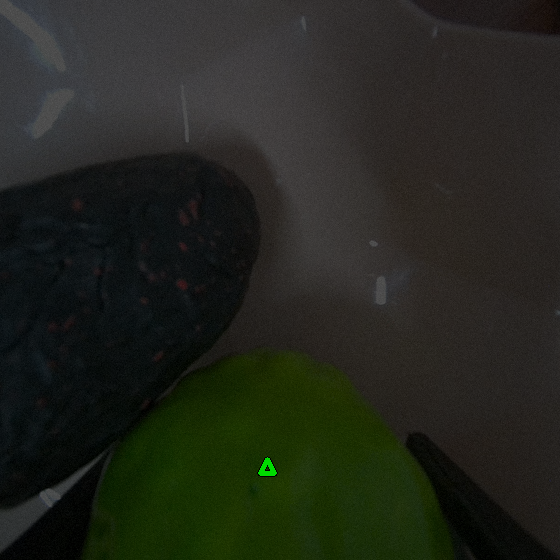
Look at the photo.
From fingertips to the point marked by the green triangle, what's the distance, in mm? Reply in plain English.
Right now, the point marked by the green triangle is 35 mm from the gripper tips.

